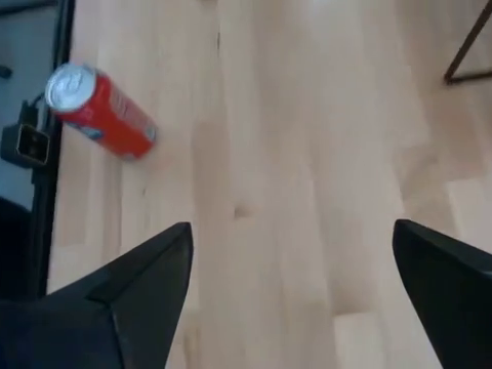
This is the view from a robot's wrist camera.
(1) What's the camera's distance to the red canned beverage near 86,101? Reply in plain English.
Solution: Depth: 31.4 cm.
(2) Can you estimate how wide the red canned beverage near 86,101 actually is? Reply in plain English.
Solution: It measures about 5.7 cm.
